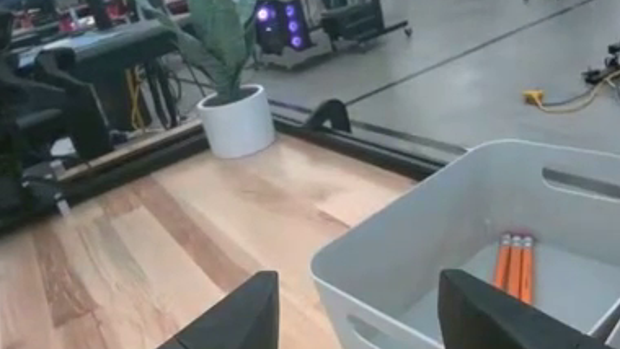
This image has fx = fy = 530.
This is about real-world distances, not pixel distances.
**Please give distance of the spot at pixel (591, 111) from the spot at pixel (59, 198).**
It's about 2626 mm.

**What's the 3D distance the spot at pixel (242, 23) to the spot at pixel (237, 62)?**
I get 50 mm.

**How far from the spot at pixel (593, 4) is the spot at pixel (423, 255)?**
Looks like 4814 mm.

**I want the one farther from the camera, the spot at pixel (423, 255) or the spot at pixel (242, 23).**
That would be the spot at pixel (242, 23).

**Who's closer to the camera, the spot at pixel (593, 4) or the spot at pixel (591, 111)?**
The spot at pixel (591, 111) is closer to the camera.

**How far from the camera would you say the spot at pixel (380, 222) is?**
332 mm.

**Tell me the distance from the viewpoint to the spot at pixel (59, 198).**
Roughly 681 mm.

